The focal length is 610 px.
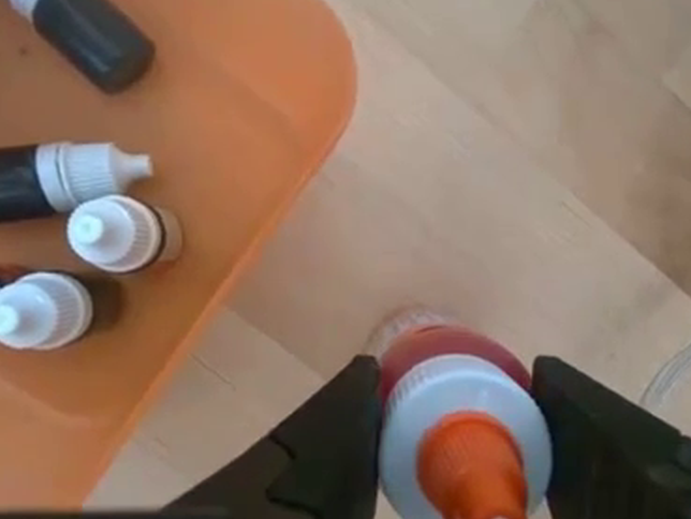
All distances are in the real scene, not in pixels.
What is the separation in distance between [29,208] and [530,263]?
142 mm

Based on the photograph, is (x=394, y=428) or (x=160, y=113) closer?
(x=394, y=428)

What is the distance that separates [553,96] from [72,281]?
0.148 m

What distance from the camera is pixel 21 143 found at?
177 mm

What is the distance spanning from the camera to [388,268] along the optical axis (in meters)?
0.185

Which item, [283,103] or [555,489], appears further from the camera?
[283,103]

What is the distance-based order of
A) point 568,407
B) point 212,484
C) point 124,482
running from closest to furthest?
point 212,484 → point 568,407 → point 124,482

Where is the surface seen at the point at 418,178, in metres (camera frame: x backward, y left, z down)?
(-0.186, -0.023, -0.025)

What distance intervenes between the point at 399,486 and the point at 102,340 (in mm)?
118

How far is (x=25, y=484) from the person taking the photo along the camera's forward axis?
0.579ft

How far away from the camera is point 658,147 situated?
0.629ft

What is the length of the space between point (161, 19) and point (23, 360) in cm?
10.3

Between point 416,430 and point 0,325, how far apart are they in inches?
3.83

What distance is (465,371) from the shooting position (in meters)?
0.091

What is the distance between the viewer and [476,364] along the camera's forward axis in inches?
3.70

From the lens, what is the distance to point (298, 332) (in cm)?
18.2

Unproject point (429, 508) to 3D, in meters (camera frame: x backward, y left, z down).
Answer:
(-0.086, -0.012, 0.036)

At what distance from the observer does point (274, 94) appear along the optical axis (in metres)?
0.182

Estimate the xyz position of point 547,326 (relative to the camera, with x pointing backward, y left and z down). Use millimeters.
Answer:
(-188, -65, 22)

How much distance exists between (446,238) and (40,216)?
0.368ft

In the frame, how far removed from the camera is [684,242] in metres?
0.192

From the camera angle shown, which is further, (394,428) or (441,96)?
(441,96)

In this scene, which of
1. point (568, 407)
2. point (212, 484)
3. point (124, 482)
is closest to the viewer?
point (212, 484)
